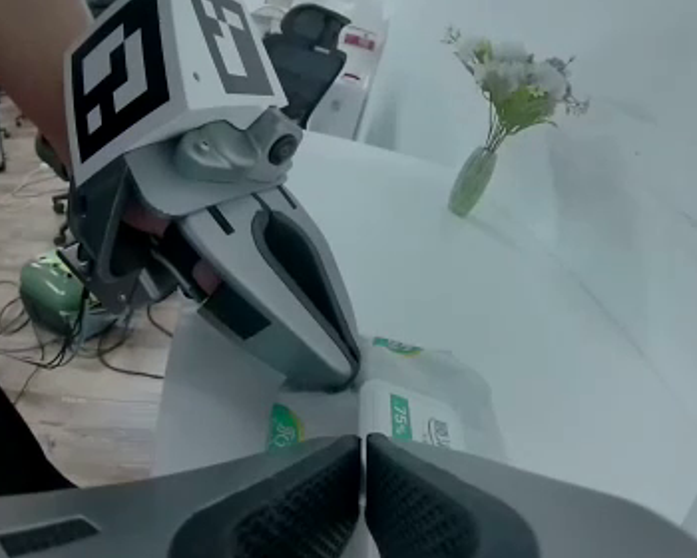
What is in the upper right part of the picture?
It is a vase holding white flowers with green leaves.
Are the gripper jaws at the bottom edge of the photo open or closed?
Closed
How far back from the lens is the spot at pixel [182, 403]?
~16.6 cm
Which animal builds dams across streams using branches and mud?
The beaver builds dams from branches and mud.
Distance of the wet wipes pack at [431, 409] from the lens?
~15.1 cm
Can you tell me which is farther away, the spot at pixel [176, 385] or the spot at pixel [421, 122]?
The spot at pixel [421, 122]
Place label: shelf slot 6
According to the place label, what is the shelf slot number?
The shelf slot number is 6.
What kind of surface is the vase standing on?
It is standing on a smooth white tabletop.
